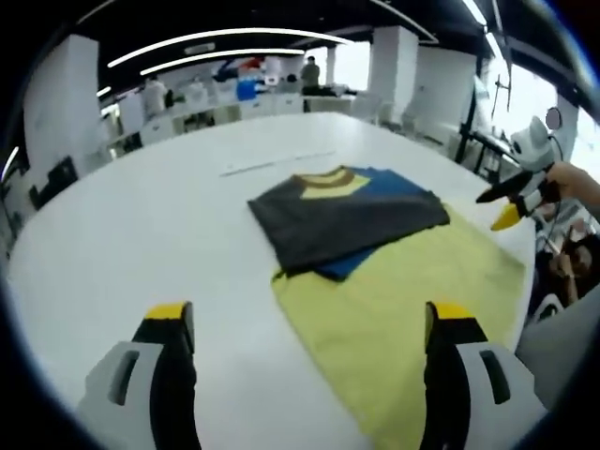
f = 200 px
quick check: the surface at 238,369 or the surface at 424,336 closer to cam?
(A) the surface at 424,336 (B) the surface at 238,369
B
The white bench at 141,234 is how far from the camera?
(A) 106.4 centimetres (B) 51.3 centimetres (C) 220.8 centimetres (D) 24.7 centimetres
D
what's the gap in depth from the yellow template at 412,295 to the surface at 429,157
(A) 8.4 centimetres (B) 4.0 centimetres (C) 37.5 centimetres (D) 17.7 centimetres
C
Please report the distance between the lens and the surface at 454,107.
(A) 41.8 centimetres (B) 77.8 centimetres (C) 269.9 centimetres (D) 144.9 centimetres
C
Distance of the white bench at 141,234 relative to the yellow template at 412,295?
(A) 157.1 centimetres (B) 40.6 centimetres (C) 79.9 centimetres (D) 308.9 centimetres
B
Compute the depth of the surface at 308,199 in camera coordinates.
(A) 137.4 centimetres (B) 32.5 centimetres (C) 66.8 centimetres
B
